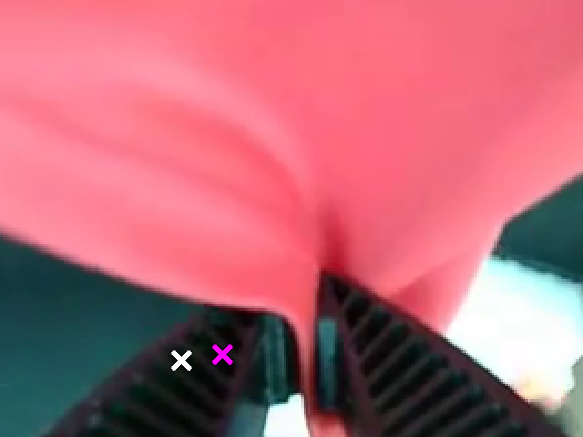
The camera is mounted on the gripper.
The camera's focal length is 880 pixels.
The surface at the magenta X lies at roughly 0.118 m from the camera.
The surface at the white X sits 0.116 m from the camera.
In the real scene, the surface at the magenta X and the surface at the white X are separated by 0.005 m, point to point.
